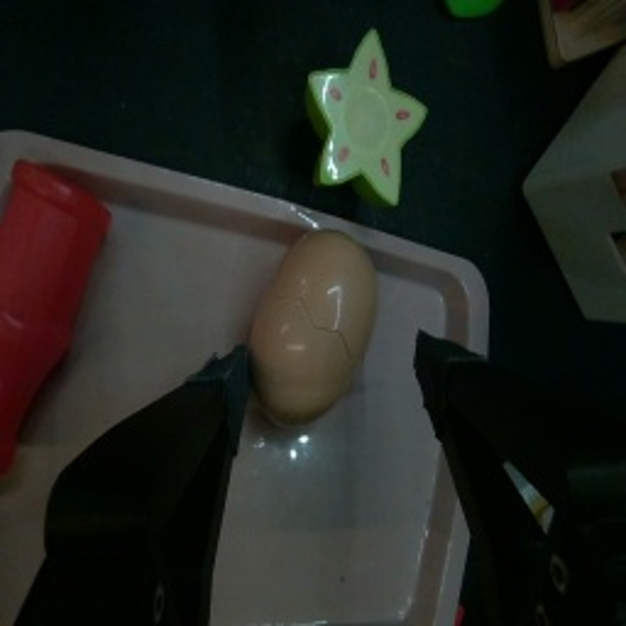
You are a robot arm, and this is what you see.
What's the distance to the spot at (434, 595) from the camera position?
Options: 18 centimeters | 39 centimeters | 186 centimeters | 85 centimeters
18 centimeters
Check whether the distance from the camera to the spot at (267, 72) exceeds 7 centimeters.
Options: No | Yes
Yes
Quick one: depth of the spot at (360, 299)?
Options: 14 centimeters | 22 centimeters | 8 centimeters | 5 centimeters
14 centimeters
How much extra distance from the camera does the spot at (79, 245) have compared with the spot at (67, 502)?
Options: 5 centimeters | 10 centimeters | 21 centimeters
5 centimeters
